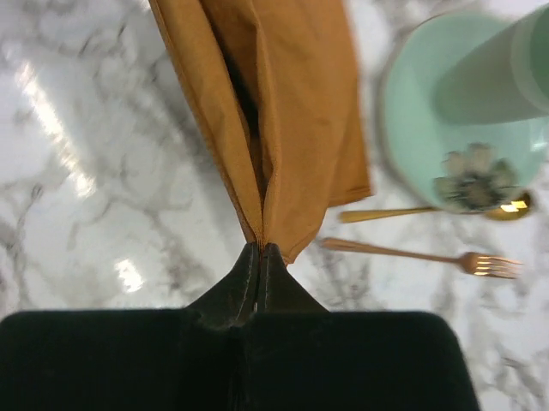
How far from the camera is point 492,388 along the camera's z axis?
371mm

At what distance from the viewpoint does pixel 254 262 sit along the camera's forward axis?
0.12 metres

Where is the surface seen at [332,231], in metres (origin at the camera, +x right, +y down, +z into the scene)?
(0.054, 0.024, 0.326)

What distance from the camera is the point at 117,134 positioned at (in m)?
0.28

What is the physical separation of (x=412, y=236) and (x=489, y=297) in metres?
0.12

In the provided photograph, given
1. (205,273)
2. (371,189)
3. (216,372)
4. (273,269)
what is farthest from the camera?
(371,189)

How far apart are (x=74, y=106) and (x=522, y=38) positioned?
1.132ft

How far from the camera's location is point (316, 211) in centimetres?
25.8

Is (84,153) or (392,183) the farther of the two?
(392,183)

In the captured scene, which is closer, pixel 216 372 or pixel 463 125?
pixel 216 372

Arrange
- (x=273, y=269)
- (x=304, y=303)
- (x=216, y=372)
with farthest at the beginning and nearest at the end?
(x=273, y=269) → (x=304, y=303) → (x=216, y=372)

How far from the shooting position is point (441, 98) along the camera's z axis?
0.32 metres

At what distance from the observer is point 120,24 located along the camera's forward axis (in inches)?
11.10

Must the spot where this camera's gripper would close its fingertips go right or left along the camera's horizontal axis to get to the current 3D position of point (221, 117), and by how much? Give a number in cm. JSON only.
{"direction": "left", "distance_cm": 2.3}

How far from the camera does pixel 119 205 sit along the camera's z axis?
0.941 ft

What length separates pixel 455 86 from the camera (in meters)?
0.31

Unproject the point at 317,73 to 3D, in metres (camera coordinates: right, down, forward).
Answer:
(0.035, -0.114, 0.284)

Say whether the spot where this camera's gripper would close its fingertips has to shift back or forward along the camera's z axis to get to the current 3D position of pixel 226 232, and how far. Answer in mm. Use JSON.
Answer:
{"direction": "forward", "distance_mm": 157}

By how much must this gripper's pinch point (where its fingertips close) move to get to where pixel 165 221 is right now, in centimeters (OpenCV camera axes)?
(-9.1, -0.7, 14.6)

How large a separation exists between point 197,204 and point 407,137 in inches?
8.27

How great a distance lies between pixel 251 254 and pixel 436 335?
0.10 meters

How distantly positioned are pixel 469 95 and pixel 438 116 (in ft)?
0.15

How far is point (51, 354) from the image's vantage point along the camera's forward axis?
0.03m

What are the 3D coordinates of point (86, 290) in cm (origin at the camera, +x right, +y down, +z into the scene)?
(-16.2, 7.1, 28.4)

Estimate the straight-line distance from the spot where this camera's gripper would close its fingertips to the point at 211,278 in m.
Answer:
0.17

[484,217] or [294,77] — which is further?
[484,217]

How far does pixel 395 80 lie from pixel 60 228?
12.77 inches
